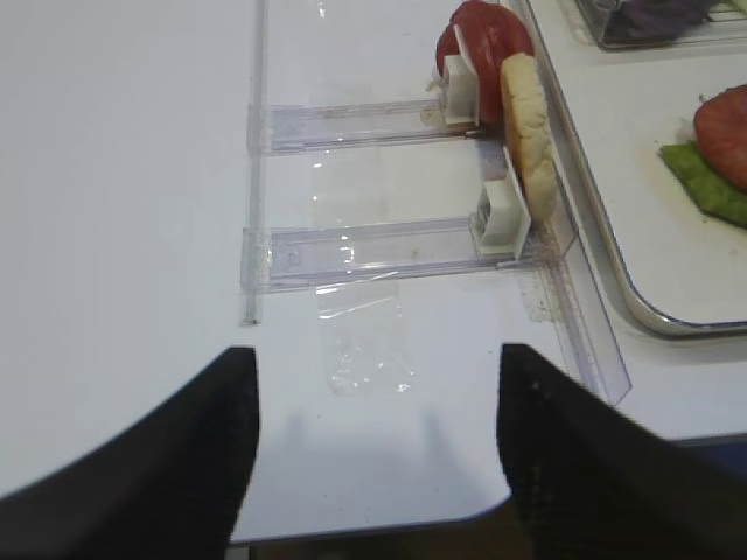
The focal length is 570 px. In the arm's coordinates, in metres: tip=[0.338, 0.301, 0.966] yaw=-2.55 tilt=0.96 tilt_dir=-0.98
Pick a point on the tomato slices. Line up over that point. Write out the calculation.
Tomato slices: at (479, 40)
Going straight down, the gripper lands at: (372, 515)
Gap right in the image ≈ 0.063 m
Gap up in the image ≈ 0.242 m
Image right, in the arm's axes = (cos(yaw), sin(yaw)) = (cos(-2.55), sin(-2.55)) = (-0.830, -0.558)
Image up, in the arm's axes = (-sin(yaw), cos(yaw)) = (0.558, -0.830)
Move = gap right * image right + gap up * image up = 0.063 * (-0.830, -0.558) + 0.242 * (0.558, -0.830) = (0.083, -0.236) m
New position = tip + move = (0.338, 0.301) + (0.083, -0.236) = (0.421, 0.065) m
Distance to move = sqrt(0.083^2 + (-0.236)^2) = 0.250 m
Lined up before moving (within 0.02 m)? 0.250 >= 0.02, so no
